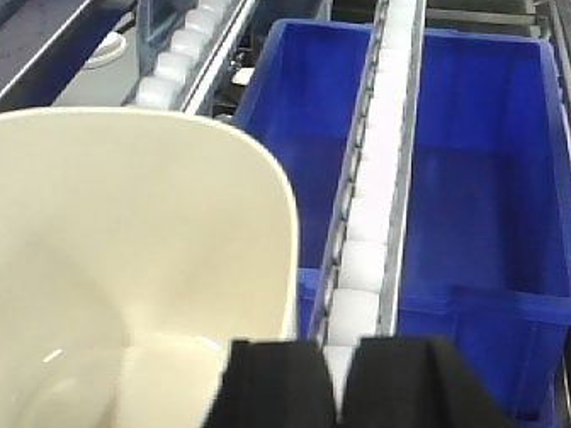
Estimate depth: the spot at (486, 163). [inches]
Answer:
Depth: 45.3 in.
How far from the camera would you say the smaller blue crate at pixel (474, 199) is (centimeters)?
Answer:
It's roughly 106.7 cm from the lens.
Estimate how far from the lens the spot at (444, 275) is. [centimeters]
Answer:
Close to 94.5 cm.
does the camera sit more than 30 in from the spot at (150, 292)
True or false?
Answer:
False
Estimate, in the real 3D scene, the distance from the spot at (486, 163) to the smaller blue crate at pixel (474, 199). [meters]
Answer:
It comes to 0.106 m.
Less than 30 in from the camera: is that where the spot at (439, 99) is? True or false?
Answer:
False
